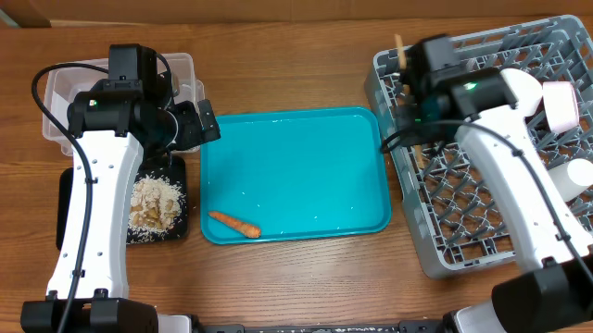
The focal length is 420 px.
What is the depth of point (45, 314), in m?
0.386
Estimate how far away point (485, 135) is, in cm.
47.2
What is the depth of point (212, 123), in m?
0.661
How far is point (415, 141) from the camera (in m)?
0.675
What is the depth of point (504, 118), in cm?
47.5
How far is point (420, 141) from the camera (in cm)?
67.4
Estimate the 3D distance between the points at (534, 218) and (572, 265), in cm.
9.5
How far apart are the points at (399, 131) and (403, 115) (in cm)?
2.8
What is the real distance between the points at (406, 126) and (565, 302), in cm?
33.0
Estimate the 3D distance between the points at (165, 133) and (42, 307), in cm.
27.8
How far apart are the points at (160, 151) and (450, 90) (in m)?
0.427
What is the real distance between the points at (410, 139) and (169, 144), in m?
0.374
